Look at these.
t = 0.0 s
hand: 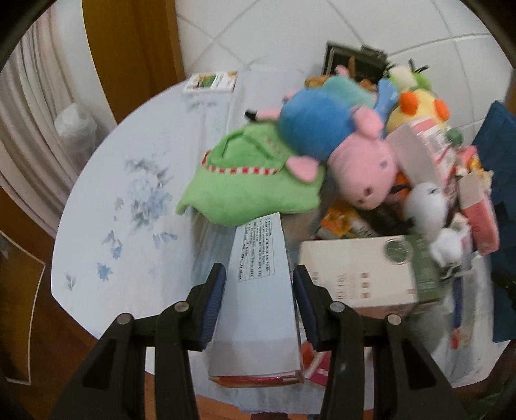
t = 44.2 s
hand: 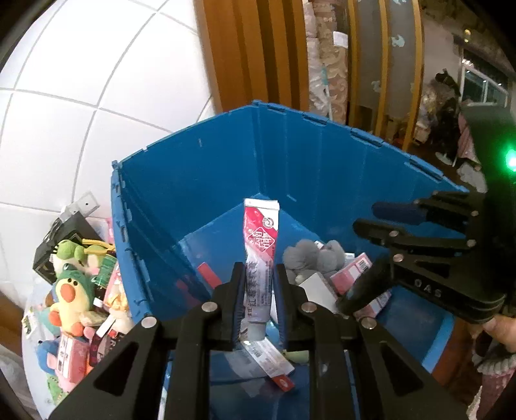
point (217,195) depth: 0.576 m
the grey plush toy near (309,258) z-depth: 0.403 m
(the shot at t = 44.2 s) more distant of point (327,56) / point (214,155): Point (327,56)
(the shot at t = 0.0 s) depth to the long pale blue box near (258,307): 0.095 m
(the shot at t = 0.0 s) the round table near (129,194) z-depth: 0.295 m
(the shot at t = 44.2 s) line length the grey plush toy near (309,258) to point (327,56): 1.054 m
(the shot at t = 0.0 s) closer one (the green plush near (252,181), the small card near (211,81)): The green plush
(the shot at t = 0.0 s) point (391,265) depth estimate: 0.146 m
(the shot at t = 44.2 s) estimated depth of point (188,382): 0.041 m
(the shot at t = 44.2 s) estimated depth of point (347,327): 0.068 m
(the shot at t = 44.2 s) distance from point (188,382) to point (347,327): 0.064 m
